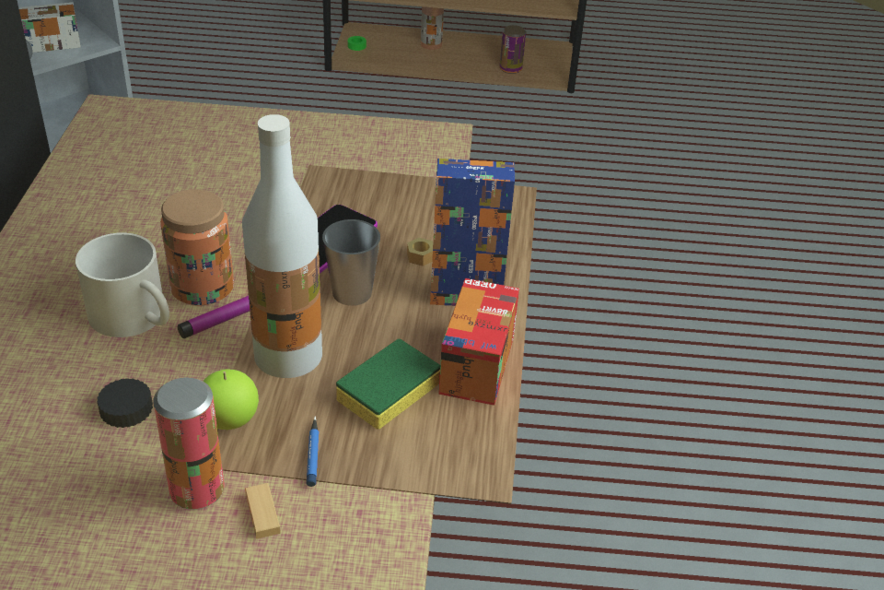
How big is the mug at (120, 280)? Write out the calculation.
Real size ≈ 12.0 cm
Edges: (110, 234), (133, 335)
Size in the image = sqrt((133 - 110)^2 + (335 - 234)^2) = 104 px
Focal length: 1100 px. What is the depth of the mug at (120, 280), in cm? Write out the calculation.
Depth = focal length * real size / size in the image = 1100 * 12.0 / 104 = 126.9 cm
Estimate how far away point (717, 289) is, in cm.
244.4
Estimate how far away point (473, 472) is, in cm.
111.5
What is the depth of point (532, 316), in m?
2.347
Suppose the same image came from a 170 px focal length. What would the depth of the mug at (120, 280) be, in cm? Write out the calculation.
Depth = focal length * real size / size in the image = 170 * 12.0 / 104 = 19.6 cm
